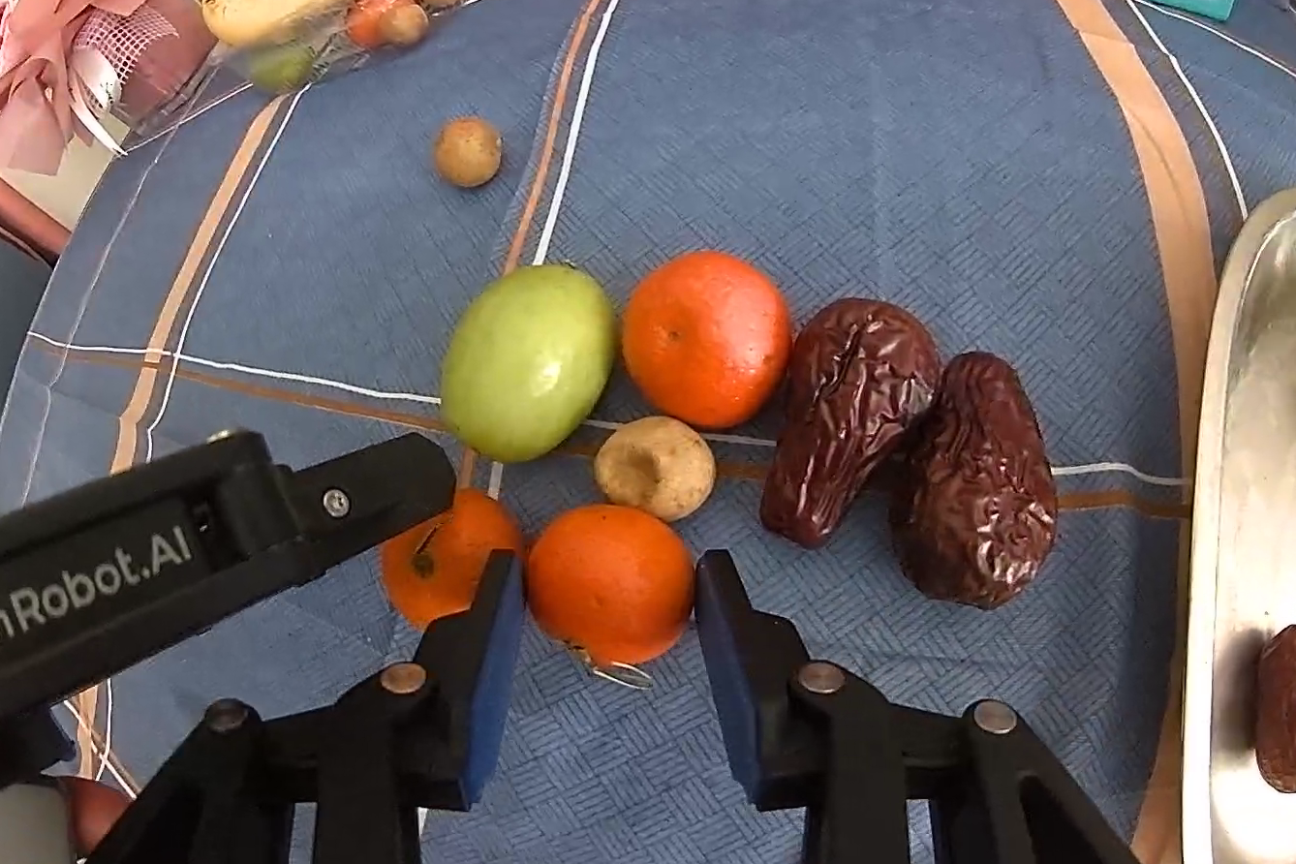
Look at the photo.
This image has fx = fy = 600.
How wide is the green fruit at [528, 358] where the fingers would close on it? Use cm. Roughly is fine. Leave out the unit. 4
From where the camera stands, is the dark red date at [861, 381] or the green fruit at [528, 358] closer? dark red date
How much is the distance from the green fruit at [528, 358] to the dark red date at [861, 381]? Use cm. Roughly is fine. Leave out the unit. 7
